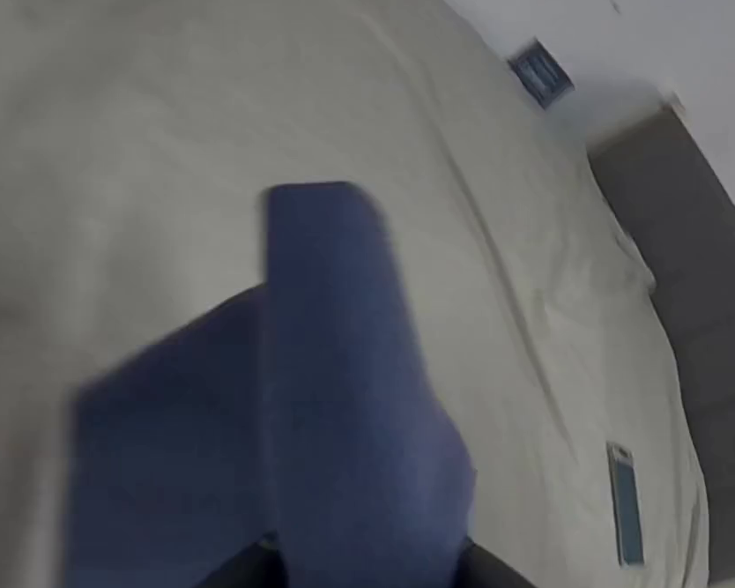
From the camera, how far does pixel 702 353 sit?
839mm

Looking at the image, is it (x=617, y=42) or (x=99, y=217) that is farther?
(x=617, y=42)

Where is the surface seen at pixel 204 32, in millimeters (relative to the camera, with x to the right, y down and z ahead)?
(-139, -224, 377)

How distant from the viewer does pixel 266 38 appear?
438 millimetres

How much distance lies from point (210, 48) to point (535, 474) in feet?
1.574

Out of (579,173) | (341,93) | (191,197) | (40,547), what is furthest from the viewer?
(579,173)

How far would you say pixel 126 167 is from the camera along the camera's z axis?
27.4 centimetres

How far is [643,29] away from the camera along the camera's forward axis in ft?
3.428

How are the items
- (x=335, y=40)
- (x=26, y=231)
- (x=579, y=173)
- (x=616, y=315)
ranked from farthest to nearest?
(x=579, y=173), (x=616, y=315), (x=335, y=40), (x=26, y=231)

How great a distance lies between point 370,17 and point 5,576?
0.728m

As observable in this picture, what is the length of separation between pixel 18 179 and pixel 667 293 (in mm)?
1099

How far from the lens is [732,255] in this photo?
859 millimetres

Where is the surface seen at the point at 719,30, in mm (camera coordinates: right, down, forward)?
(947, -705, 1011)

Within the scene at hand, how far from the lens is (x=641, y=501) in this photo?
22.76 inches

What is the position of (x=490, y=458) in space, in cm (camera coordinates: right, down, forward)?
(10.4, 14.0, 40.3)

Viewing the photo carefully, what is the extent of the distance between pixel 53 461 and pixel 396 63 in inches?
23.86

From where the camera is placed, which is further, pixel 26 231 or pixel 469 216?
pixel 469 216

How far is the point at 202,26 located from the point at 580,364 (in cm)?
56.9

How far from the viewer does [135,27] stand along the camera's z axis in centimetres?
32.1

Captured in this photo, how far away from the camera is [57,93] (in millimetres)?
255

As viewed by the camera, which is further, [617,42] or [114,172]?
[617,42]

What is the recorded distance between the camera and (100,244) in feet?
0.800

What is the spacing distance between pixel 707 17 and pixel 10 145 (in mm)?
1473
